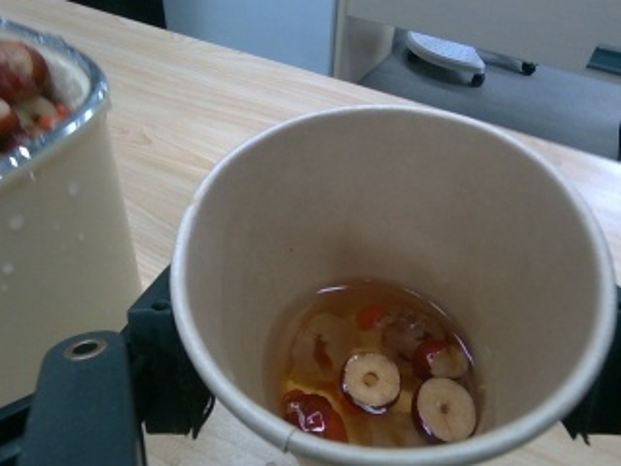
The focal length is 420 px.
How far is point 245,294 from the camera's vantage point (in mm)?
99

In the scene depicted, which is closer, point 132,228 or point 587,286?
point 587,286

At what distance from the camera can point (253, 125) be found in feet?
1.164

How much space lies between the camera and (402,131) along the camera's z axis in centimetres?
10.0

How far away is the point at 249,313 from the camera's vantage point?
0.335ft

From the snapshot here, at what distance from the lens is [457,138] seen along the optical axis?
94mm

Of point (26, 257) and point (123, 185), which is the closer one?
point (26, 257)

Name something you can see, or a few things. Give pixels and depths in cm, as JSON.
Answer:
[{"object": "cup", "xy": [389, 195], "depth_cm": 11.6}]

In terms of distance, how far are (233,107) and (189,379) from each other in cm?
33.1

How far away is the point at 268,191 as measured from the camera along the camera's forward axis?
9.7 cm

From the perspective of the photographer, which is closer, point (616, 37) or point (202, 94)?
point (202, 94)

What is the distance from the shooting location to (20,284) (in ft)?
0.353

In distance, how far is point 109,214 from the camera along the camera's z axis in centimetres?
13.2

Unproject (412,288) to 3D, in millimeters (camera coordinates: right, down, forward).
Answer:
(34, 18, 138)

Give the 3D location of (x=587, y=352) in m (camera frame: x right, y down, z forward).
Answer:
(0.041, 0.018, 0.059)

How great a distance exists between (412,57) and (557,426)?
204.2cm

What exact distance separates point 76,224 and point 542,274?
0.116 metres

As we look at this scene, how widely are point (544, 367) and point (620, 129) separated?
1953mm
